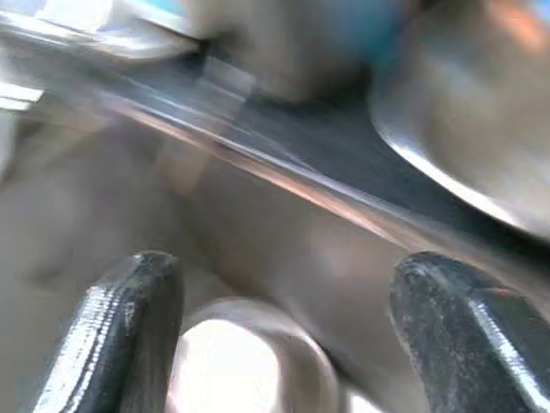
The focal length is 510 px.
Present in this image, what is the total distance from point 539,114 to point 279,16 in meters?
0.14

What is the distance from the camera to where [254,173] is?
0.936ft

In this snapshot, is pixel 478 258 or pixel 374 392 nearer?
pixel 478 258

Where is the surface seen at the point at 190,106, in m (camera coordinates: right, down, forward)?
(-0.061, -0.071, 0.354)

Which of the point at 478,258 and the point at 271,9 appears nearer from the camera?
the point at 478,258

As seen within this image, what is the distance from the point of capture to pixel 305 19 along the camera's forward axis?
0.923 ft

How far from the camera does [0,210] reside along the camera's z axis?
40.4 cm

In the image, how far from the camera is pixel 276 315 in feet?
1.40

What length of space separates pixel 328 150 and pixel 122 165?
10.10 inches

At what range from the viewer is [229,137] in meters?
0.31

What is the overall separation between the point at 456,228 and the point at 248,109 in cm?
17.1

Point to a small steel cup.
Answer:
[248,399]

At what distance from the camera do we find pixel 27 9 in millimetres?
420

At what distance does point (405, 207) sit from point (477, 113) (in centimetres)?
6.1

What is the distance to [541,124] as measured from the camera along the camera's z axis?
0.725 feet

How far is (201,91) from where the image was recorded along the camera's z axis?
36.2 centimetres

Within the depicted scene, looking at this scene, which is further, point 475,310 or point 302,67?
point 302,67

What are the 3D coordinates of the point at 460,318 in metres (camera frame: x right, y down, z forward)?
(0.028, 0.017, 0.073)
